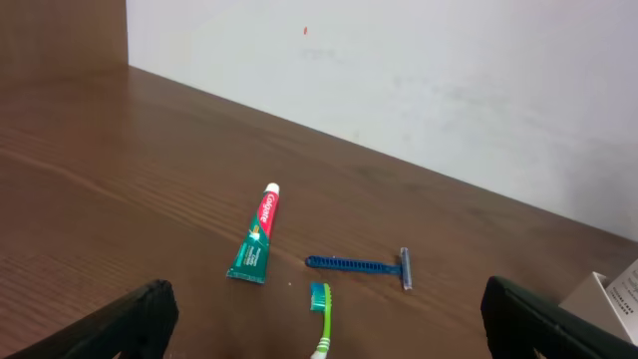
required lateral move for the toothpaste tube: Left.
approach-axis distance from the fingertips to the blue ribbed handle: 19.6cm.
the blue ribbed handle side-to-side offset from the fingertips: Right by 2.6cm.
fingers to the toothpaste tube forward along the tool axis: 15.9cm.
